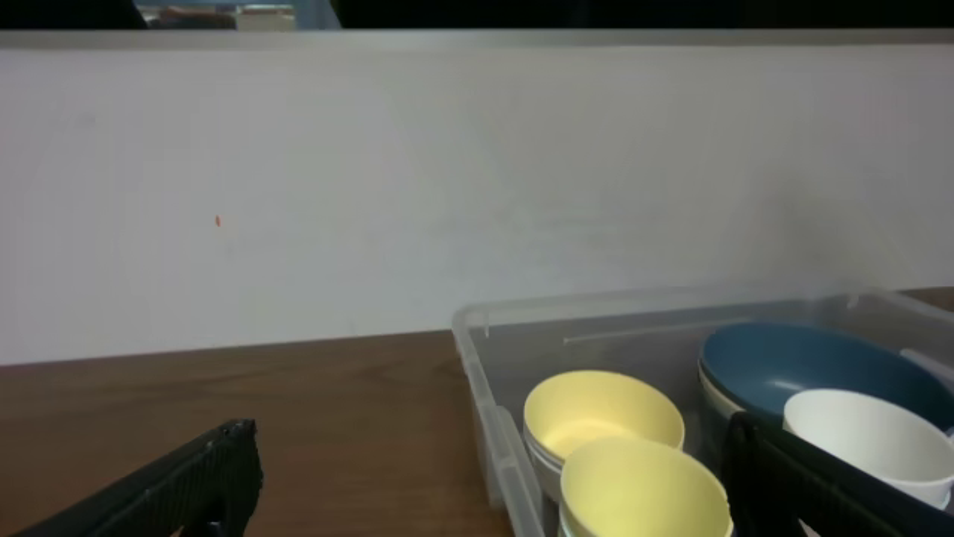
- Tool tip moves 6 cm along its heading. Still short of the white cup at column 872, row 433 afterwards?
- Yep
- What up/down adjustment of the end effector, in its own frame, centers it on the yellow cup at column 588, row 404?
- Move the gripper 21.6 cm down.
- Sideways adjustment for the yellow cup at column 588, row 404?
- Maybe 9.3 cm to the right.
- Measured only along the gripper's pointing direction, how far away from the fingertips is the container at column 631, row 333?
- About 30.2 cm, forward only.
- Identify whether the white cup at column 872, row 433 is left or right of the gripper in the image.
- Looks like right.
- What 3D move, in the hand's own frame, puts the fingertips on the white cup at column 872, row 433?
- The gripper should go 22.2 cm to the right, 12.9 cm down and 13.2 cm forward.
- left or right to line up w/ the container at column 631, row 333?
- Right, I think.
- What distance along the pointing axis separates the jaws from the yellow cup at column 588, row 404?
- 25.4 cm.
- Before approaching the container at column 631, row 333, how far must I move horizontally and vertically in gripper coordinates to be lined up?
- To line the gripper up with the container at column 631, row 333 in its own frame, it should move 13.7 cm to the right and 17.4 cm down.
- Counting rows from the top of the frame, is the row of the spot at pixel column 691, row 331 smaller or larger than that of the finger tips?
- The row number is smaller for the spot at pixel column 691, row 331.
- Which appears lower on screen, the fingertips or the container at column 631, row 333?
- The fingertips are lower in the frame.
